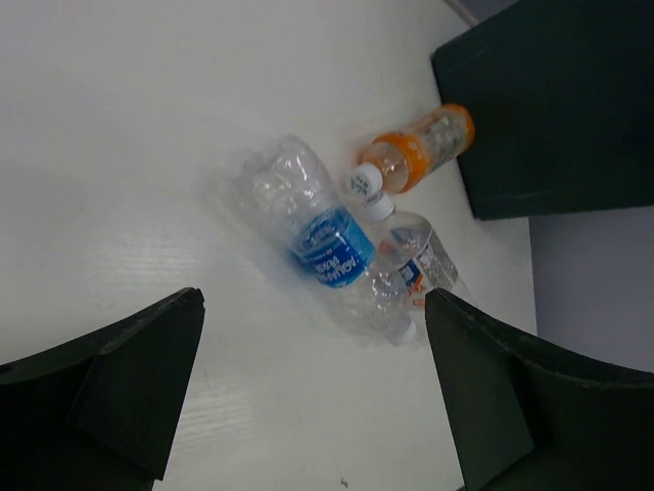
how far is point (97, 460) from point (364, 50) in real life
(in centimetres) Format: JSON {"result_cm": 46.4}
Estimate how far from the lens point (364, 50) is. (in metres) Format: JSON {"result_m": 0.450}
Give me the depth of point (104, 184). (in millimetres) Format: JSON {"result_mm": 248}
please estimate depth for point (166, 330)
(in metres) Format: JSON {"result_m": 0.117}
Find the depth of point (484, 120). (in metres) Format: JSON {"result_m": 0.528}
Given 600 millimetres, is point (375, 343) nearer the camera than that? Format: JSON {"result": true}
